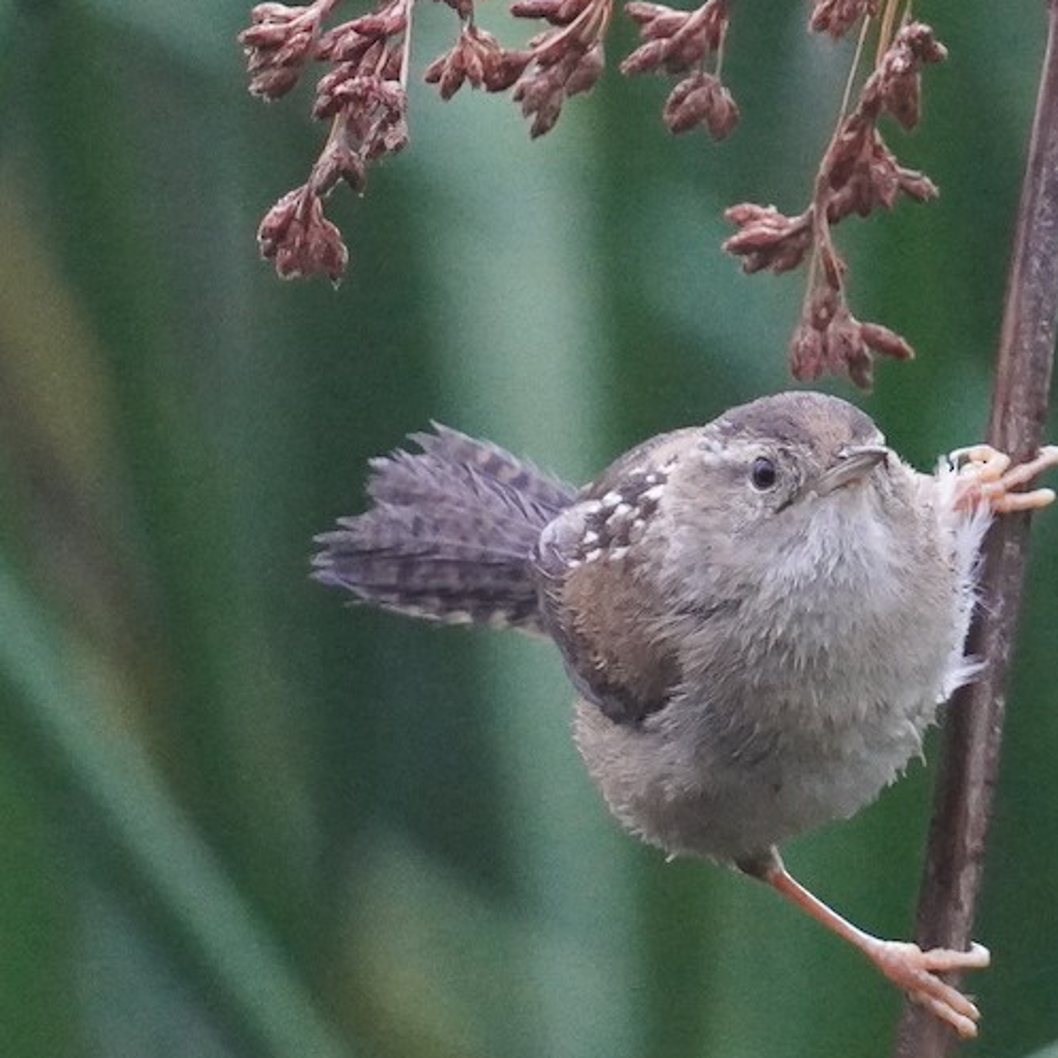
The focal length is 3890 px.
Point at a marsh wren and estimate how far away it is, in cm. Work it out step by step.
Location: (717, 619)
Edges: (374, 481), (935, 704)
Apparent size = √((935 - 374)² + (704 - 481)²) = 604 px
True size ≈ 7.6 cm
Distance from the camera = focal length × true size / apparent size = 3890 × 7.6 / 604 = 48.9 cm
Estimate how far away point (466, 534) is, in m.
0.50
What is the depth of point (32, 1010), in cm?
63.6
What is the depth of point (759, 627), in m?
0.49
